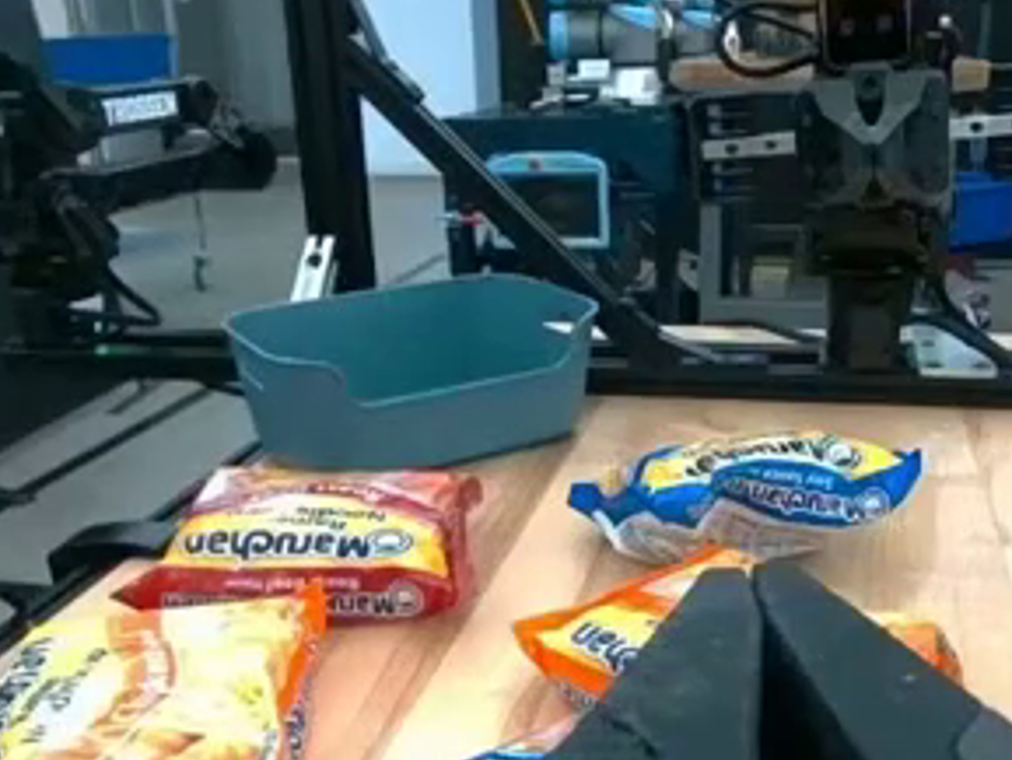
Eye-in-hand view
Operator: Is the blue-and-yellow packet @ [754, 495] too wide for the fingers, given they open to 30 mm?
A: Yes
B: No
Robot: A
Operator: The blue-and-yellow packet @ [754, 495] is the destination. Which way should the orange-red packet @ [358, 530] be pushed: left or right?
A: left
B: right
Robot: B
